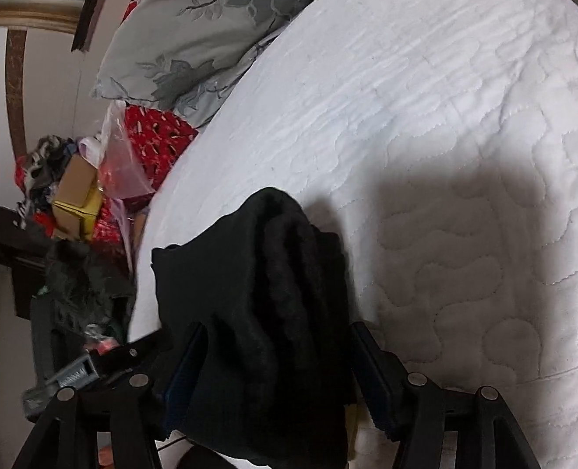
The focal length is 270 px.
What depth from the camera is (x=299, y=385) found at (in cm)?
8.8

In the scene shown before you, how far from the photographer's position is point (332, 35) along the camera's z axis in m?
0.19

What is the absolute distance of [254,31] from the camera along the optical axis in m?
0.34

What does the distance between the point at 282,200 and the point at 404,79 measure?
99 mm

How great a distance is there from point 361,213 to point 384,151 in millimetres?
35

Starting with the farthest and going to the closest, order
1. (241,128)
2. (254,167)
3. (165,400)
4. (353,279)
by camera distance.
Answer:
1. (241,128)
2. (254,167)
3. (353,279)
4. (165,400)

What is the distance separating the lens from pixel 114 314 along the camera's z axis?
58.5cm

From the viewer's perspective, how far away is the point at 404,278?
0.10 meters

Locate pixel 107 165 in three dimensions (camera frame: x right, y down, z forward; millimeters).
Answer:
(-579, -238, 709)

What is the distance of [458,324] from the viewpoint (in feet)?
0.27

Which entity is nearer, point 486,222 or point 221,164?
point 486,222

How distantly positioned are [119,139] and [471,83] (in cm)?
80.8

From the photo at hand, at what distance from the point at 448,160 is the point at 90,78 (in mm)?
1054

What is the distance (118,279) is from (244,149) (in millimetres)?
623

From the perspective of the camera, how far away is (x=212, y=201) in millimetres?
285

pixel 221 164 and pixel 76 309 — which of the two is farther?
pixel 76 309

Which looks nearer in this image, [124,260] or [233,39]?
[233,39]

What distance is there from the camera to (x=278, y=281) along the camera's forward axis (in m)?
0.10

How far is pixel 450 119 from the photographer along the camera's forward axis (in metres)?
0.10

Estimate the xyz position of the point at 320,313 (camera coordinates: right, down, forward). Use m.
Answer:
(0.013, 0.031, 0.102)

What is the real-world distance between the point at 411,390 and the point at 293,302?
53mm

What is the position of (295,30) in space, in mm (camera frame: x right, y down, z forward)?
(12, -256, 265)

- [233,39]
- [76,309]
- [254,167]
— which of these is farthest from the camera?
[76,309]
